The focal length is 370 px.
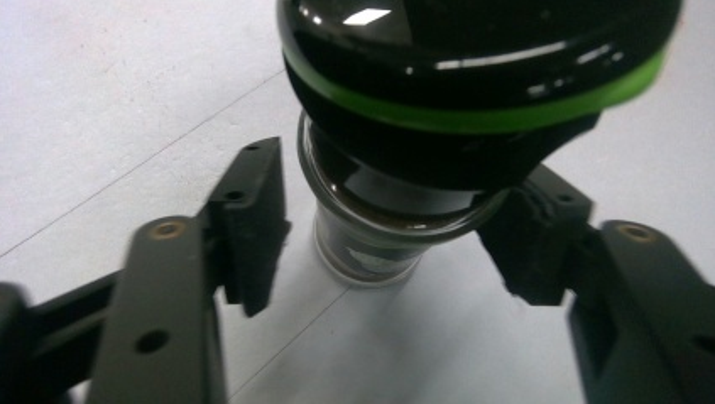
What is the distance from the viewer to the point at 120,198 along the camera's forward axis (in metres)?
0.14

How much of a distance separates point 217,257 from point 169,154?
0.319 ft

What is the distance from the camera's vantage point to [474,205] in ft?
0.23

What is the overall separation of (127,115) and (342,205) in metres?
0.13

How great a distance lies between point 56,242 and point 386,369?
129 mm

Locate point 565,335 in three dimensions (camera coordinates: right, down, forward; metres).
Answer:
(0.077, 0.050, 0.135)

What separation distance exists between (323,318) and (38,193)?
12.1 centimetres

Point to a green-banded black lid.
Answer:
[396, 168]

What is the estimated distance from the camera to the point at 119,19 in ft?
0.56

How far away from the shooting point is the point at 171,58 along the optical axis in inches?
6.54

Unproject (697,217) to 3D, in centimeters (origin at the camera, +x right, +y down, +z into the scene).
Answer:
(14.4, 0.6, 15.5)

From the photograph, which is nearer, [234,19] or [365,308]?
[365,308]

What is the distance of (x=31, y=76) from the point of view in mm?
158

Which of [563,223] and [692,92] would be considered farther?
[692,92]

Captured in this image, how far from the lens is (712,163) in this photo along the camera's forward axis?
0.17m

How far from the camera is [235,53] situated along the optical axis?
0.17 metres

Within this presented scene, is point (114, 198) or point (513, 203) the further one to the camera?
point (114, 198)

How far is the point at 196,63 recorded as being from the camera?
16.6 centimetres
